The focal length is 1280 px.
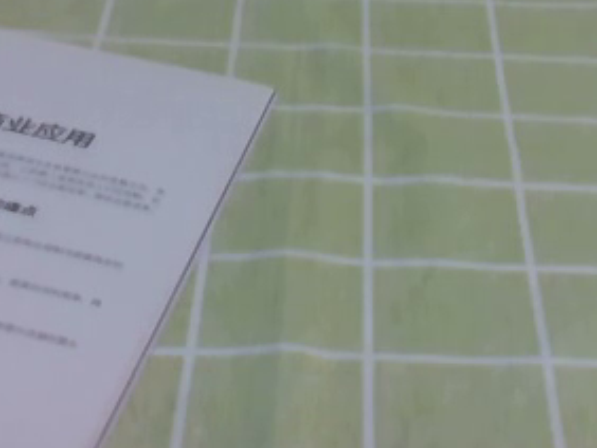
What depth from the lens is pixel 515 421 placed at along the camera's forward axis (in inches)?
12.61

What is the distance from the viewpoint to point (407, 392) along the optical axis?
32.8 centimetres

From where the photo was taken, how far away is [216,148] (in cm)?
40.9

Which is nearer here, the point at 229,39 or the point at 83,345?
the point at 83,345

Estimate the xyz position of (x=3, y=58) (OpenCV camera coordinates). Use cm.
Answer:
(-9.9, -5.6, 44.5)

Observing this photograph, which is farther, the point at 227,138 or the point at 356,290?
the point at 227,138

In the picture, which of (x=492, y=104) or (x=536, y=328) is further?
(x=492, y=104)

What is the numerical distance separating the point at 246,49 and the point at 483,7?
0.096 metres

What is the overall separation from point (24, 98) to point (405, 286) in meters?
0.148

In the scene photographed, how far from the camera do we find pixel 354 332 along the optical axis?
0.345 metres

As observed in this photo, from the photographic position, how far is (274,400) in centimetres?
32.4

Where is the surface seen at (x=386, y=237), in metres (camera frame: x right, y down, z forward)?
(0.026, 0.004, 0.378)

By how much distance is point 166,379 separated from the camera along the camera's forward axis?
0.330 metres

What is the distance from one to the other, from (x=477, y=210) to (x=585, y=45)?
0.371 ft

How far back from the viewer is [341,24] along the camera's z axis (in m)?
0.475

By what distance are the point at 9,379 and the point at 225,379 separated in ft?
0.175

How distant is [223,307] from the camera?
13.84 inches

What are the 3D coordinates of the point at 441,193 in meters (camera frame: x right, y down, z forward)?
(0.044, -0.010, 0.395)

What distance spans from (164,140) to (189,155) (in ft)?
0.036

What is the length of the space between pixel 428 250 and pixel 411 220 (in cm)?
1.5

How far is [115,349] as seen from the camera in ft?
1.103
